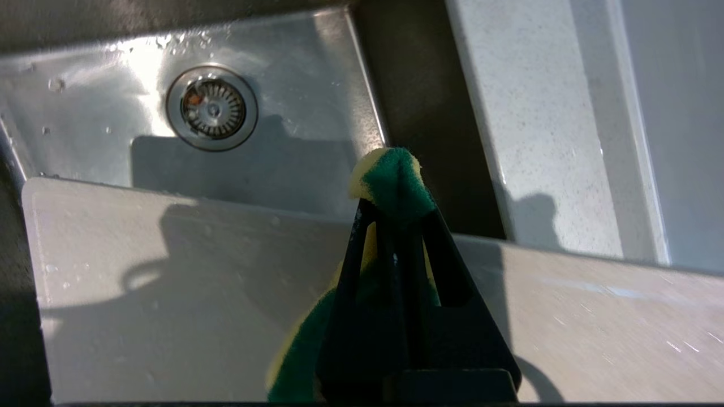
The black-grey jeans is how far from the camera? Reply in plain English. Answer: I can't spot any black-grey jeans.
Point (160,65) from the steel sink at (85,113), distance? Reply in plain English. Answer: Approximately 11.7 centimetres.
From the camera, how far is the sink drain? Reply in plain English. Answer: It's about 52.8 centimetres away.
